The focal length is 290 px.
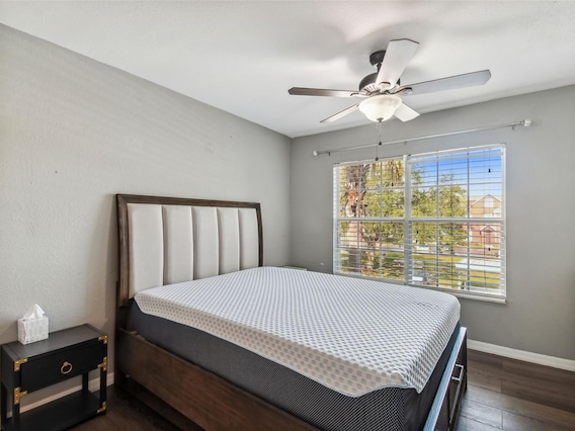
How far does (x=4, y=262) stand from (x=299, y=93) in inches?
86.2

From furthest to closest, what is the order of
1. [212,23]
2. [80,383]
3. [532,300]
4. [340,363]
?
[532,300], [80,383], [212,23], [340,363]

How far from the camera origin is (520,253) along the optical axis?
2.69 m

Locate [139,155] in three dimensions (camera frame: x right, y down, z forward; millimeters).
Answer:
(-1274, -518, 2513)

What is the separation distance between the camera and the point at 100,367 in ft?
6.43

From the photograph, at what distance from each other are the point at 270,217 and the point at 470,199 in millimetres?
2328

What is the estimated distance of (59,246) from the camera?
207cm

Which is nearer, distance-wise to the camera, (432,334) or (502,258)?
(432,334)

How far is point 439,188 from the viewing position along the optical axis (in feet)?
10.3

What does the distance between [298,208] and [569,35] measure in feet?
10.1

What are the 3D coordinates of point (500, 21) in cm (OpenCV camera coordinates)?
(127, -115, 170)

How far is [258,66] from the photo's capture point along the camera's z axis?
2251 mm

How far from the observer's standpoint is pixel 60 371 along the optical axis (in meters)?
1.77

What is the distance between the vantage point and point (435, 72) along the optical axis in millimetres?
2286

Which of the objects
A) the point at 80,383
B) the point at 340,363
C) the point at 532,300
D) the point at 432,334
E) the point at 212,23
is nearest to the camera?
the point at 340,363

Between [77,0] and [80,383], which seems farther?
[80,383]

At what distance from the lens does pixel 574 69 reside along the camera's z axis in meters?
2.22

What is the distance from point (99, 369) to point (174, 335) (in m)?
0.67

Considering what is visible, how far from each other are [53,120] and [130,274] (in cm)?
122

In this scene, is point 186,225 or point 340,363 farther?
point 186,225

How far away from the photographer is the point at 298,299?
6.64 ft

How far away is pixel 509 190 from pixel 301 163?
2462 millimetres

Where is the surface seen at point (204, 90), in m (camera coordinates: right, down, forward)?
(-0.77, -1.17, 2.72)
